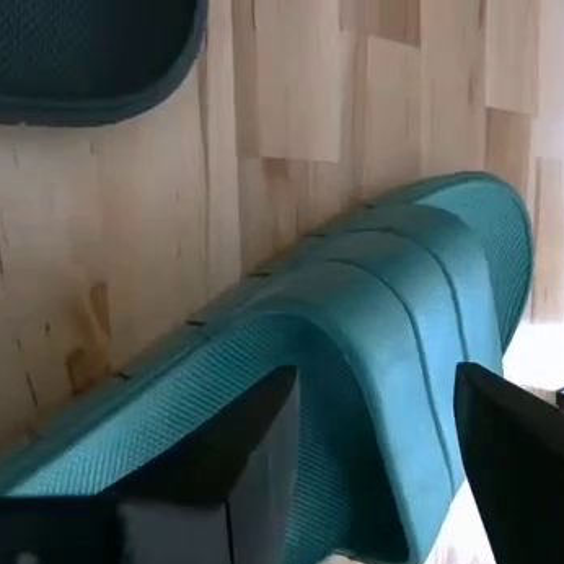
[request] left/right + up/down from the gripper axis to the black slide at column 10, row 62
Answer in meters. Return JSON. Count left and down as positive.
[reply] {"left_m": 0.079, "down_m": -0.063}
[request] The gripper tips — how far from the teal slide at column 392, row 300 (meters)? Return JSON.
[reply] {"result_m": 0.038}
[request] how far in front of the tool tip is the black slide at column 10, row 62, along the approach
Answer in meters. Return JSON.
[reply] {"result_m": 0.024}
